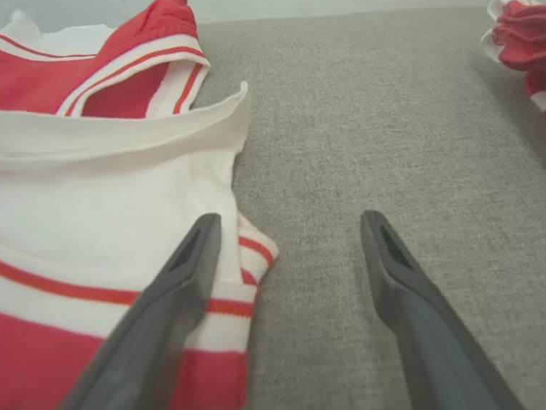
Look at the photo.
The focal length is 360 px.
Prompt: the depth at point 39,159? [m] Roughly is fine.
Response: approximately 0.14 metres

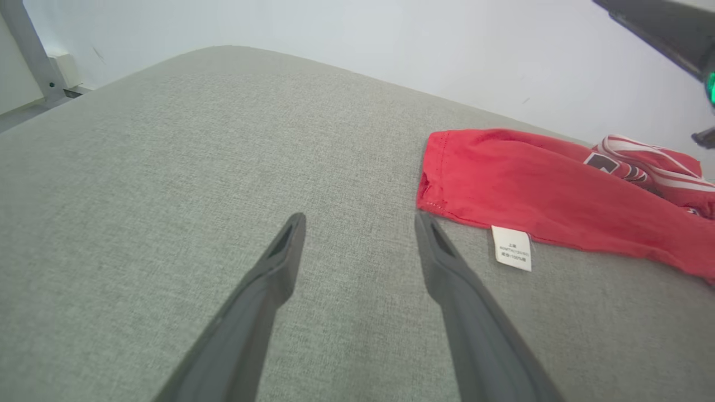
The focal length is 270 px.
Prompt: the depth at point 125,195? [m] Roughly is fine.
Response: approximately 0.17 metres

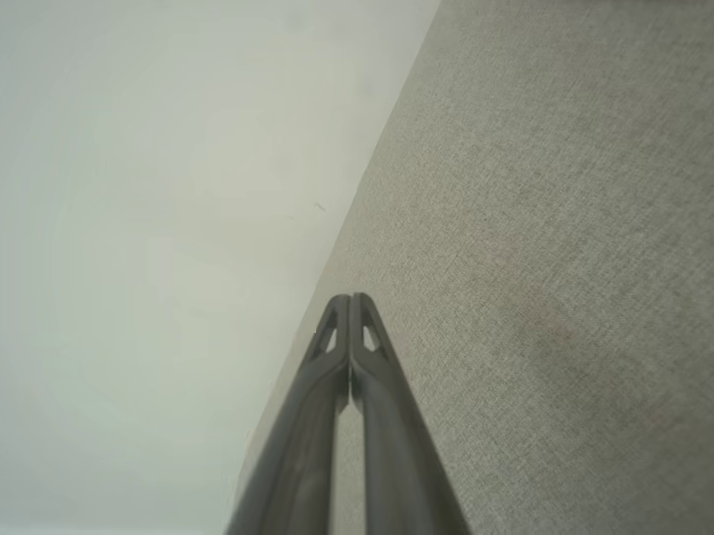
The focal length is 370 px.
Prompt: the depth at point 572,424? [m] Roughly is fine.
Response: approximately 0.13 metres

